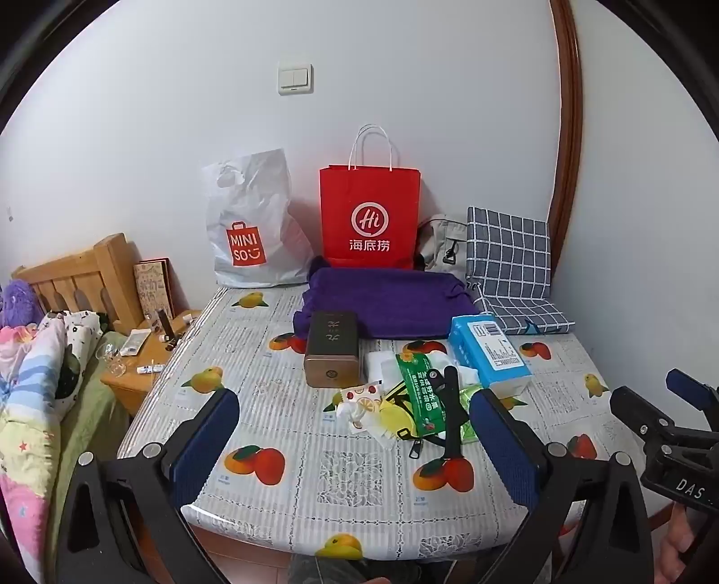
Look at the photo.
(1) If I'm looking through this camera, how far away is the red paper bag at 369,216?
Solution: roughly 0.611 m
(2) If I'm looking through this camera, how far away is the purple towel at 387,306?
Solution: roughly 0.598 m
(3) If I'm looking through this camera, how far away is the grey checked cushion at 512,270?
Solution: roughly 0.607 m
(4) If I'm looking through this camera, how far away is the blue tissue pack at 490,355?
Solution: roughly 0.399 m
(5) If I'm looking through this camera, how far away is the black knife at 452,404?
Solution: roughly 0.350 m
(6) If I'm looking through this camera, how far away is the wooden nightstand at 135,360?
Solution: roughly 0.646 m
